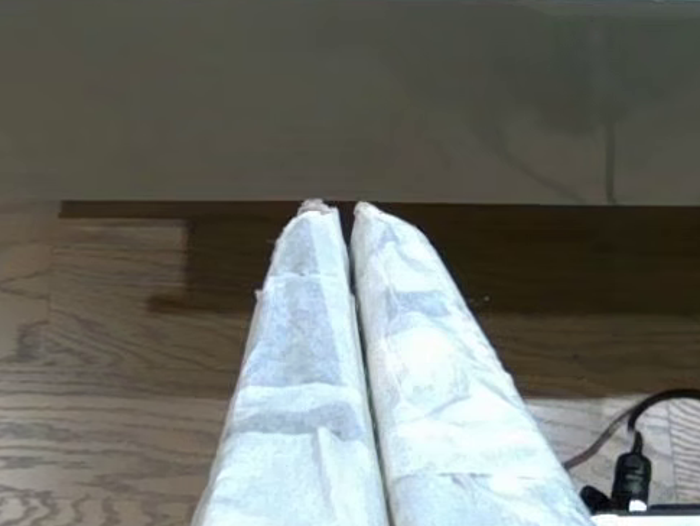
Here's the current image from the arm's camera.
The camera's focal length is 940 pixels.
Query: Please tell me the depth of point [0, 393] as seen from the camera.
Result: Looks like 35.6 inches.
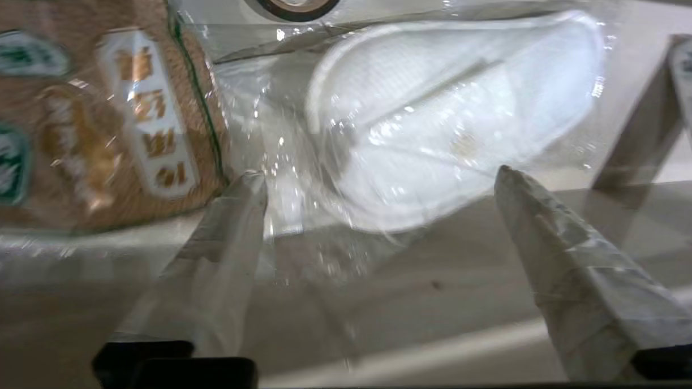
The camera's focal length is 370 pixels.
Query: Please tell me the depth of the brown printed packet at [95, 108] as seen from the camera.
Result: Looks like 6.5 inches.
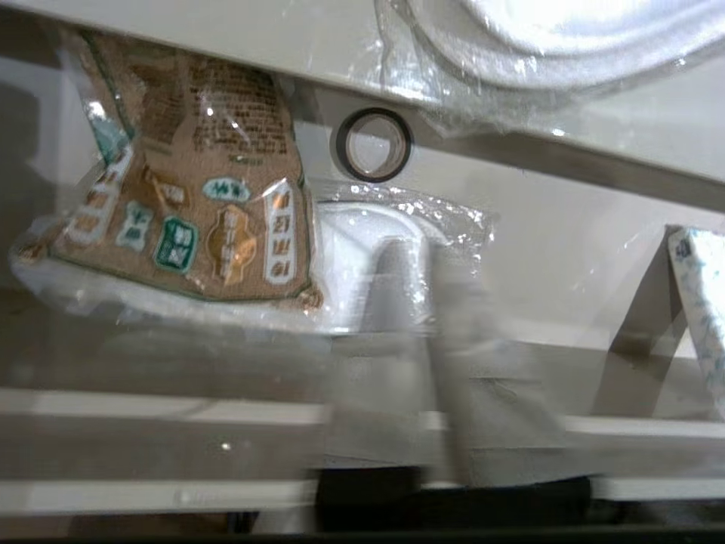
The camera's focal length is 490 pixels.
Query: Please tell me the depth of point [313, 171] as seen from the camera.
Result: Looks like 17.6 inches.
